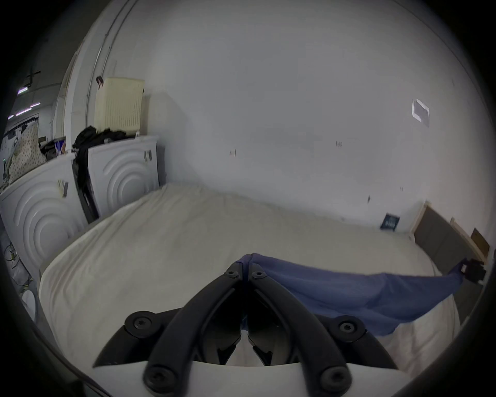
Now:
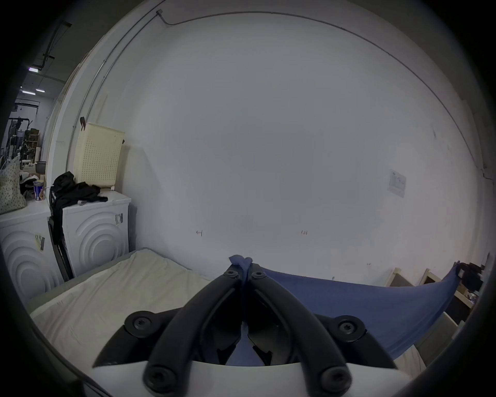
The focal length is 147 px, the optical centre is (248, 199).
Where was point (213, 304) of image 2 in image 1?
on the gripper
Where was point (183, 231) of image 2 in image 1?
[212, 151]
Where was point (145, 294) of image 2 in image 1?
[174, 216]
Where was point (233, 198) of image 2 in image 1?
[260, 111]
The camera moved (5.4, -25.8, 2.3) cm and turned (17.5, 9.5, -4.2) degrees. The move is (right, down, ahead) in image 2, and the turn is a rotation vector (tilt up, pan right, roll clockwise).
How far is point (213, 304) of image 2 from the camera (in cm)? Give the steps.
Match in image 1: it moves with the camera, so can't triangulate
Depth ~ 6.0 cm
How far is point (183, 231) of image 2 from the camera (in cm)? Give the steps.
Match in image 1: (212, 151)
Lens distortion: too large to triangulate
Depth ~ 86.6 cm
